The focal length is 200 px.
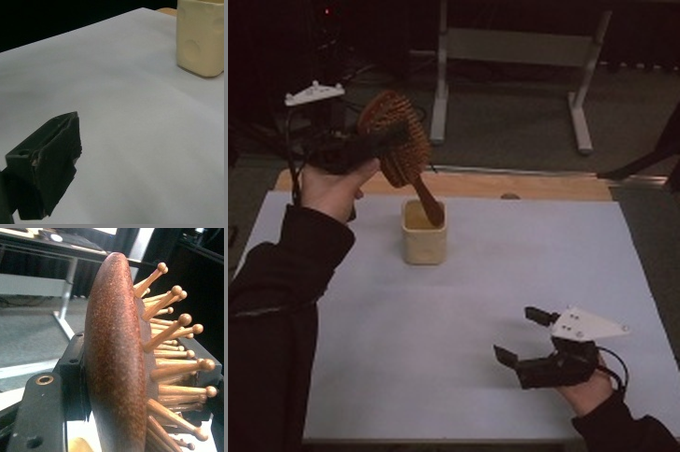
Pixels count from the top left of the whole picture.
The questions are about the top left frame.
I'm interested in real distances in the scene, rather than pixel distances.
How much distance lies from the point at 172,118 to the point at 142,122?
0.127ft

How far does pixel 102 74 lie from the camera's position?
0.36 m

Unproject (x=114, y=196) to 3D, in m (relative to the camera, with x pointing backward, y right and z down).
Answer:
(-0.192, 0.003, 0.080)

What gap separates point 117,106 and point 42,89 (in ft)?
0.47

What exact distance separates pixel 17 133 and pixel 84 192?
0.14 metres

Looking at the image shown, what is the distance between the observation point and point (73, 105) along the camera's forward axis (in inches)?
12.15

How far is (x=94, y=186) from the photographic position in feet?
0.67

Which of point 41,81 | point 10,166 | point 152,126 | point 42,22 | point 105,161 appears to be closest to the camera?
point 10,166

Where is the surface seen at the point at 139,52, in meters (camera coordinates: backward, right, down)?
(-0.395, 0.055, -0.117)

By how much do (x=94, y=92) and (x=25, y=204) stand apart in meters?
0.26

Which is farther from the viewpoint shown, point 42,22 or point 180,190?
point 42,22

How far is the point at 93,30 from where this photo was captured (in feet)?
1.70

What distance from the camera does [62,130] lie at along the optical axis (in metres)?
0.08

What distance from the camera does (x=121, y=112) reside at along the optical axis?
0.910 feet

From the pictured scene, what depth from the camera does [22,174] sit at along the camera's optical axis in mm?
67

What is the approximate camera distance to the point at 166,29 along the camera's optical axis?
18.22 inches

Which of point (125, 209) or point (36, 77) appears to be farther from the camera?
point (36, 77)

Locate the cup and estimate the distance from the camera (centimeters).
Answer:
(210, 36), 25.1 centimeters
